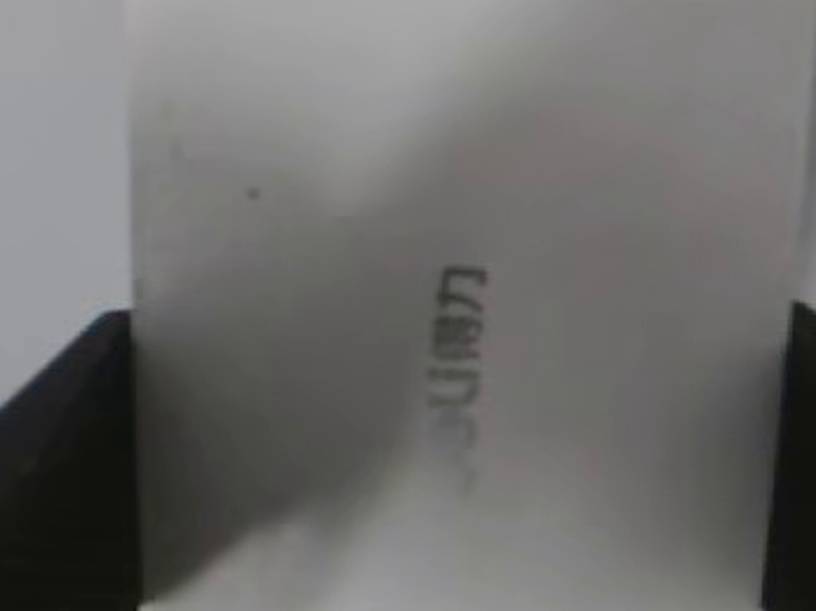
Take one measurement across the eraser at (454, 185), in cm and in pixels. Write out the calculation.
Actual span ≈ 6.1 cm
Opposite edges: (132, 185), (800, 185)
Span in pixels = 800 - 132 = 668 px
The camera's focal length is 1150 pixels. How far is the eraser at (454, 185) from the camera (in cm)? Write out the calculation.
Depth = focal length × actual span / span in pixels = 1150 × 6.1 / 668 = 10.5 cm
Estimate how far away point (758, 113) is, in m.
0.105
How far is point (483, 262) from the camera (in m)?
0.102
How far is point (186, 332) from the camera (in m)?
0.105
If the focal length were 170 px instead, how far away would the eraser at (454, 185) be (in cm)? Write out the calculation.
Depth = focal length × actual span / span in pixels = 170 × 6.1 / 668 = 1.6 cm
